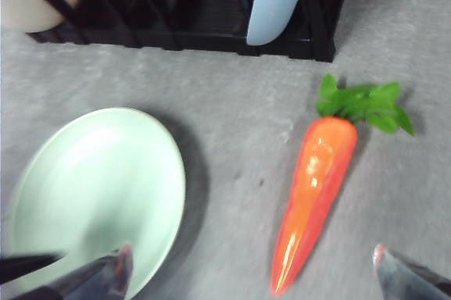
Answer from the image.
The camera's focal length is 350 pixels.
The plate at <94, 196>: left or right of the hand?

Left.

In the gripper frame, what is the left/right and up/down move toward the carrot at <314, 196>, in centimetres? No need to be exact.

Right: 4 cm; down: 3 cm.

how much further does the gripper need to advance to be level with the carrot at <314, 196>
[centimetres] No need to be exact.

12 cm.

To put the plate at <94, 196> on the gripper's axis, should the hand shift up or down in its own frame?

Down.

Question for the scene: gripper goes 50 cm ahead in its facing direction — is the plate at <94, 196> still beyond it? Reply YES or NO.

NO.

